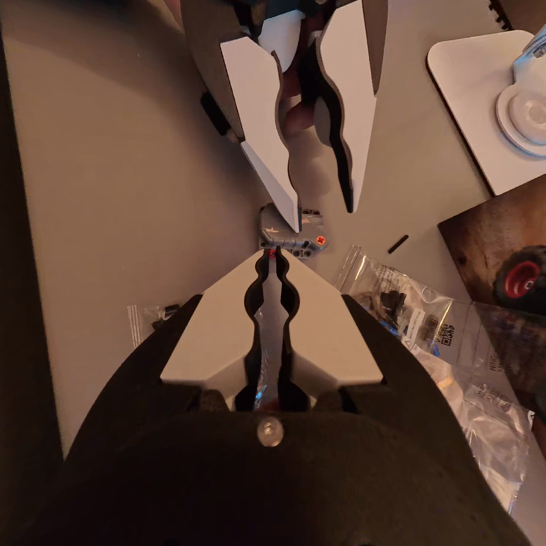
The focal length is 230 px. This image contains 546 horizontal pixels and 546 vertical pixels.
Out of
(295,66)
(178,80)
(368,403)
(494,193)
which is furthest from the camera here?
(494,193)

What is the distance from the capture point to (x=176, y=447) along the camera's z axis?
4.7cm

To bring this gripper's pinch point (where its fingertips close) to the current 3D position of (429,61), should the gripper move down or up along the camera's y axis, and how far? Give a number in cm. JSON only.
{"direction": "up", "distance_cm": 20.6}

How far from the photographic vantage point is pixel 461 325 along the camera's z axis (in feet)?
0.556

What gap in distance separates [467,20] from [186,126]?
1.147 ft

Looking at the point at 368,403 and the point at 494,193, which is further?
the point at 494,193

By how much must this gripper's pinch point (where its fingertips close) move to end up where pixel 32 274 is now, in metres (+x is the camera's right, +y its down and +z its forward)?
(-0.161, 0.016, 0.001)

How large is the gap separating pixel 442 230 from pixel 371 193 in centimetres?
7.2

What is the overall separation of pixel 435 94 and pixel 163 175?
28.3 centimetres

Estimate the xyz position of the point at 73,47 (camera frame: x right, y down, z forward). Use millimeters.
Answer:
(-165, -186, 189)

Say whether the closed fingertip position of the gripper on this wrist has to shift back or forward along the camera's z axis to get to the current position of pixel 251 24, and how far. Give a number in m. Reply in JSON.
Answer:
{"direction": "back", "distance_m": 0.044}

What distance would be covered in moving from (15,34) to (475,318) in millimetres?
417

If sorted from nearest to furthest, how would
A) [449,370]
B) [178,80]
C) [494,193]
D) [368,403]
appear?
[368,403]
[449,370]
[178,80]
[494,193]

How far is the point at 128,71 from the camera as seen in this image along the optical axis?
19.3cm

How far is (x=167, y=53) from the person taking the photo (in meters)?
0.201

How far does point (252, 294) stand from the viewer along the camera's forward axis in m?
0.097

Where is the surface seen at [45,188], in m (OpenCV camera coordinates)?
(-0.165, -0.061, 0.167)

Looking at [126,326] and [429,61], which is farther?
[429,61]

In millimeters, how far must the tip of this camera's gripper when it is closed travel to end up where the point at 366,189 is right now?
116

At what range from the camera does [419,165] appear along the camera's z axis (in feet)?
0.717

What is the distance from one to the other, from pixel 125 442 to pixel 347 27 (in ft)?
0.600

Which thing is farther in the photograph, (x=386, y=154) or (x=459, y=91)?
(x=459, y=91)

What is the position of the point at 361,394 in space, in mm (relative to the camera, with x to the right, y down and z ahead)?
(23, 32, 60)

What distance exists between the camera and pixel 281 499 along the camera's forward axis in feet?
0.133

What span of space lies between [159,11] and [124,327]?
0.914 ft

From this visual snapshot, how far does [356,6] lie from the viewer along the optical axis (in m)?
0.110

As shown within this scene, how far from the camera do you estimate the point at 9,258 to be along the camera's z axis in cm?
14.5
